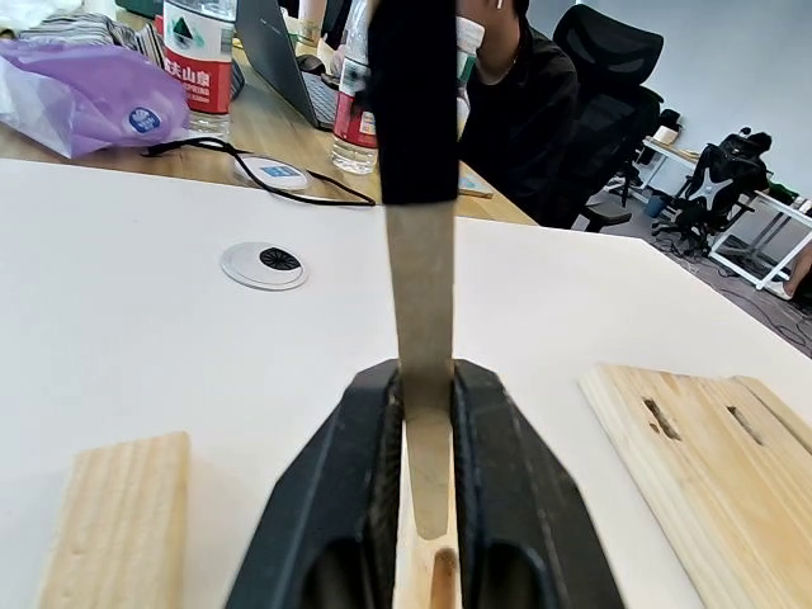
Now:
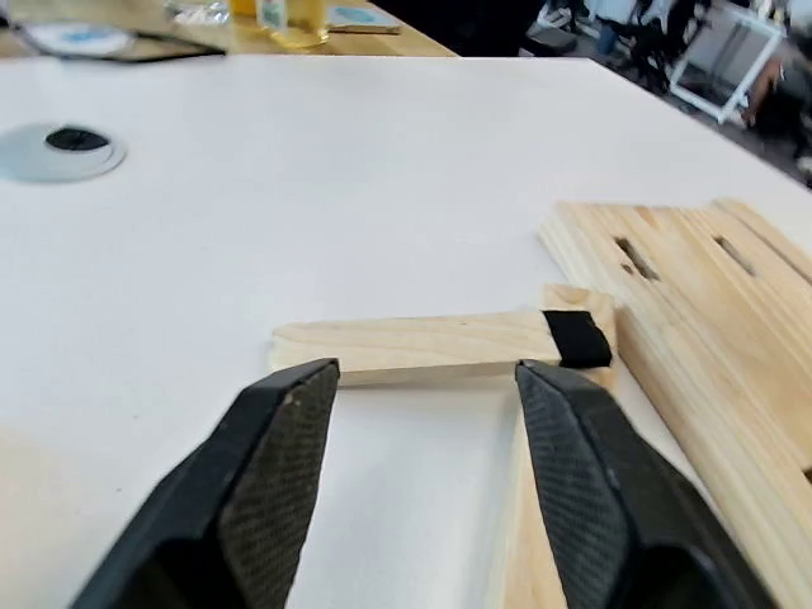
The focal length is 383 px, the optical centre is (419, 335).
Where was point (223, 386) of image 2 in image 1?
hidden
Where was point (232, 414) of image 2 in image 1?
on the gripper
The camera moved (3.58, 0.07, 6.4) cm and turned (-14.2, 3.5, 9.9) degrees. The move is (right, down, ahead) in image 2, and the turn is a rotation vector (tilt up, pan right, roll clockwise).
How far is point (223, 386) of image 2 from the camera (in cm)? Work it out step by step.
Match in image 1: hidden, so can't triangulate
Depth by eye ≈ 14.5 cm
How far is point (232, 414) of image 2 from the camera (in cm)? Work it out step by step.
Match in image 1: it moves with the camera, so can't triangulate
Depth by eye ≈ 6.7 cm
